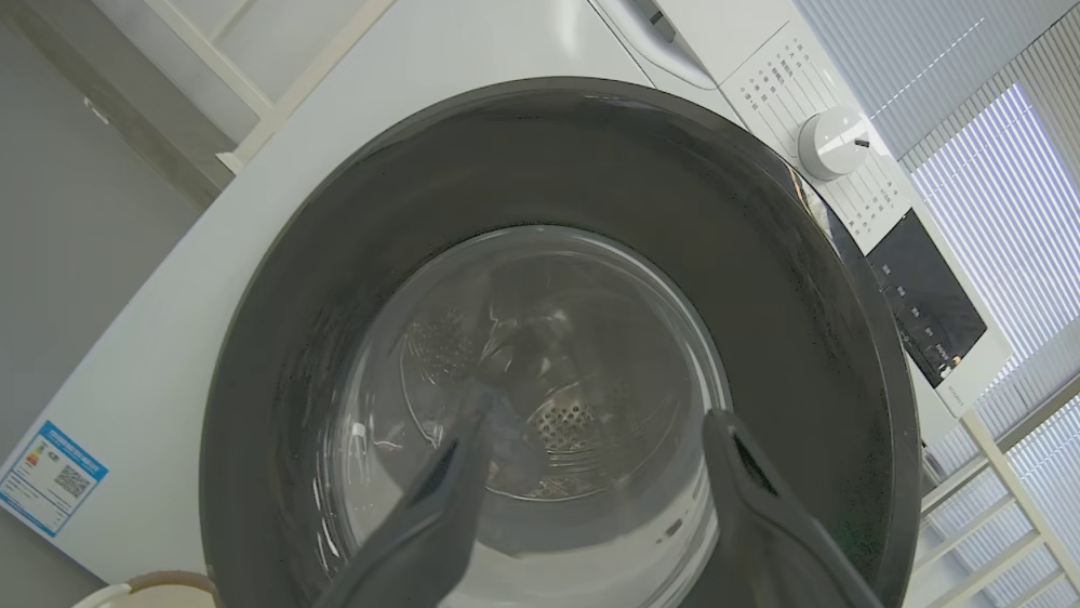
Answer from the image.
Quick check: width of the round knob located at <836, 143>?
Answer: Maybe 5.8 centimeters.
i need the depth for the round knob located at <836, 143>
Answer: That's 39.7 centimeters.
